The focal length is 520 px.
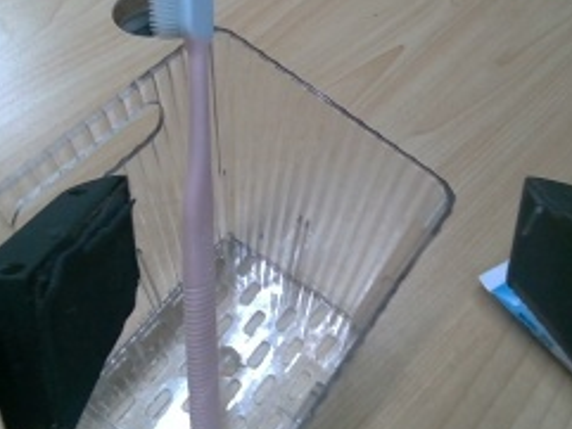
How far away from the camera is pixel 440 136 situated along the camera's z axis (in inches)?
11.52

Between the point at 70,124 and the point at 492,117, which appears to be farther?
the point at 492,117

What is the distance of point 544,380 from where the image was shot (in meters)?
0.223

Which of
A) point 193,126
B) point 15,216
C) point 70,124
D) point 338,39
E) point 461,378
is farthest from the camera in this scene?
point 338,39

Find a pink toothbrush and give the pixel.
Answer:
[198, 287]

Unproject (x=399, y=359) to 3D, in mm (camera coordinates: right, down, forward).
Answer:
(50, 63, 224)

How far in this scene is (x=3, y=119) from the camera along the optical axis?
27.8 centimetres

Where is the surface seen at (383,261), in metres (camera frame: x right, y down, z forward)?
(0.034, 0.017, 0.179)

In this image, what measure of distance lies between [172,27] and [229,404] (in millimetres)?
144

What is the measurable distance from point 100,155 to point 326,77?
0.646ft

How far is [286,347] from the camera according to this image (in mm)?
221

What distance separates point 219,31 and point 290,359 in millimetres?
134

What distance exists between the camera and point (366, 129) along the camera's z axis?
14.8 cm

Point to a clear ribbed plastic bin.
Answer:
[359,205]

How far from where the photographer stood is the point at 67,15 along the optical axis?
325 millimetres

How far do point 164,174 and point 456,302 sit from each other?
0.148 meters

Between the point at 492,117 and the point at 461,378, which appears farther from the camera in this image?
the point at 492,117

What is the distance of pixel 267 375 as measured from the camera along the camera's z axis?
0.214 metres

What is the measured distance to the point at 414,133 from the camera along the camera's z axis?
0.959ft
